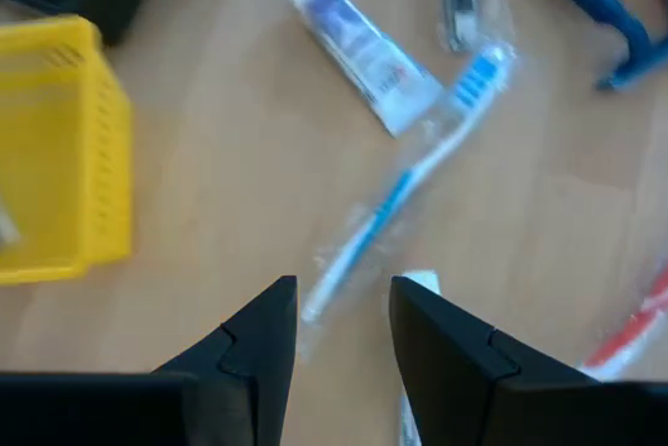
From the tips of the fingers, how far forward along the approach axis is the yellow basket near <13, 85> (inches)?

4.8 in.

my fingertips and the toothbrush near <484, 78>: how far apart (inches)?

6.2 in.

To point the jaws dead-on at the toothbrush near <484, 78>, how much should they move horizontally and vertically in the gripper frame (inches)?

Right by 3.2 in, up by 2.1 in.

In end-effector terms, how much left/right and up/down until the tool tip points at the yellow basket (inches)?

Left by 6.3 in, up by 2.0 in.

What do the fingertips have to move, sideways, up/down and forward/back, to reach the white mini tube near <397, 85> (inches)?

Right by 1.5 in, up by 2.0 in, forward by 5.0 in.

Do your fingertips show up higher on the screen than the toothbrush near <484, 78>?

No.

